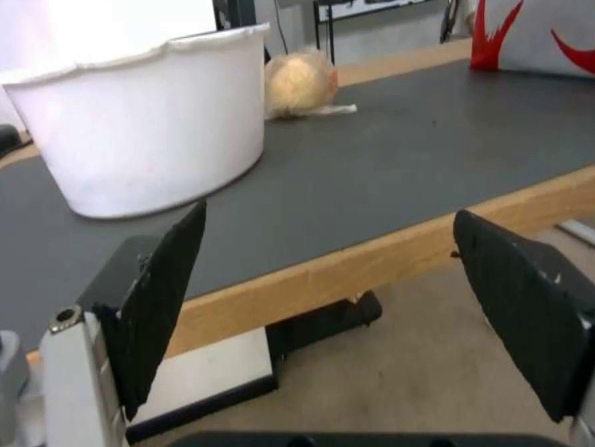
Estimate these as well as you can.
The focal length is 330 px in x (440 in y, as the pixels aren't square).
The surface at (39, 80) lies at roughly 0.205 metres from the camera.
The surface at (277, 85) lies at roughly 0.420 metres from the camera.
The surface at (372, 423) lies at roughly 1.014 metres from the camera.
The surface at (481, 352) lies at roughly 1.161 metres from the camera.
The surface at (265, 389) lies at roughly 1.123 metres from the camera.
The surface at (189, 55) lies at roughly 0.222 metres from the camera.
